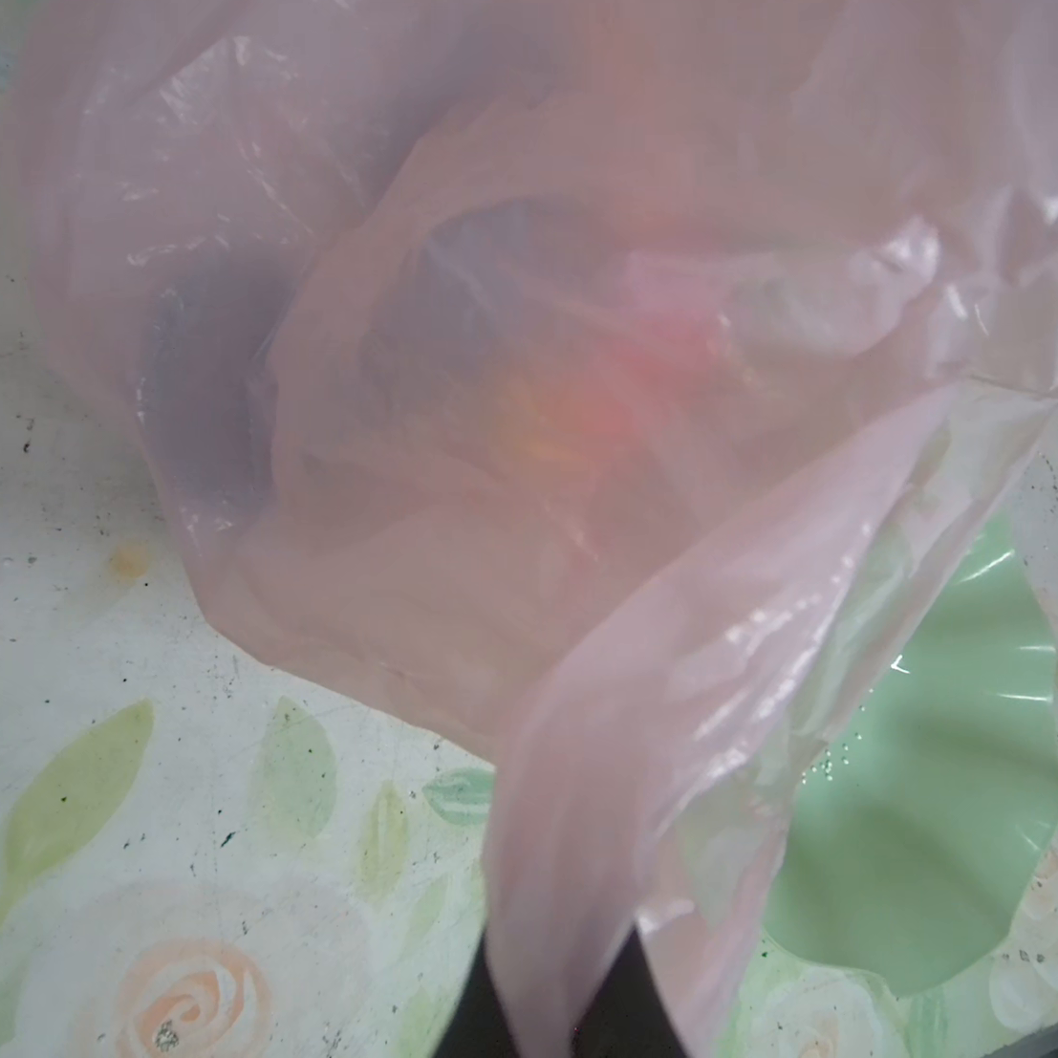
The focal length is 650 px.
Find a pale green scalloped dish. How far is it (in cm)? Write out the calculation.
Pixel: (931, 797)
Endpoints: (854, 968), (1031, 589)
Size in the image = sqrt((1031 - 854)^2 + (968 - 589)^2) = 418 px
Actual size ≈ 19.6 cm
Depth = focal length * actual size / size in the image = 650 * 19.6 / 418 = 30.5 cm
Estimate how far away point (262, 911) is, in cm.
22.2
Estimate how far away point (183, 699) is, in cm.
22.4
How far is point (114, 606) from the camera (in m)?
0.220
